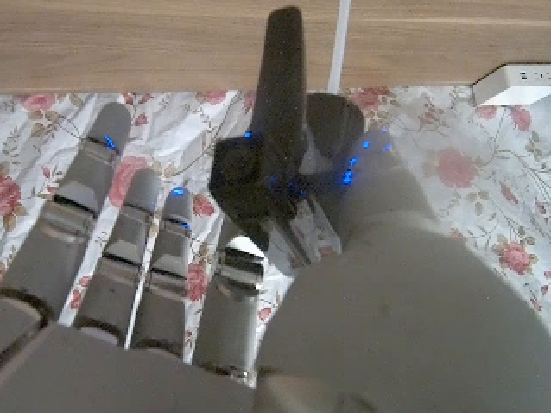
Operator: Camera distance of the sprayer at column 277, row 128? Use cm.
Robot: Its depth is about 10.6 cm.
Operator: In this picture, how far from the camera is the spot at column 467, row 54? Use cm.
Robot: Somewhere near 79.2 cm.
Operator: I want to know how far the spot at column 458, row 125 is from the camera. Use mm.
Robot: The camera is 865 mm from the spot at column 458, row 125.
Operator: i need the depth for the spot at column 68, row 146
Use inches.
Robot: I'd estimate 22.3 in.
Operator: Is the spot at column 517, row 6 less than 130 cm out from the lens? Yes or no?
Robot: yes
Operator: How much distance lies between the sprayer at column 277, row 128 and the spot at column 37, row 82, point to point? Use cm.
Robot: The distance is about 57.2 cm.
